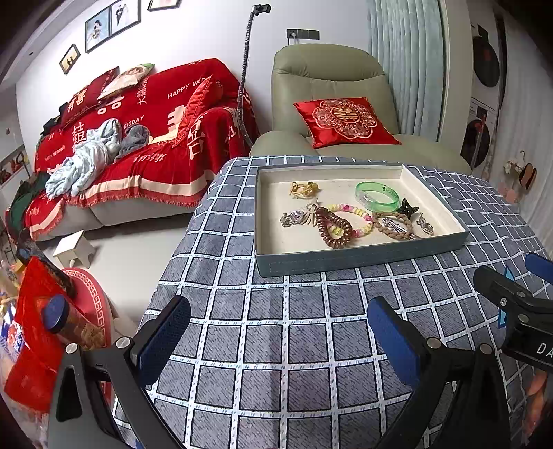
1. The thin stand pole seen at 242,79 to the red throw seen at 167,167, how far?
It comes to 19.8 inches.
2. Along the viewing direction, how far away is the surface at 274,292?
8.2 inches from the camera.
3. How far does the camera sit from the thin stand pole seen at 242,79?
About 25.3 inches from the camera.
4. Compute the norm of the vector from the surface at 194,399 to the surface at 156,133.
60.7 inches or so.
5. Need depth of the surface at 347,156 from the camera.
Around 27.7 inches.
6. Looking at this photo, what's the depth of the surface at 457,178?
Depth: 15.7 inches.
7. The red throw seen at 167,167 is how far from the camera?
Somewhere near 32.9 inches.
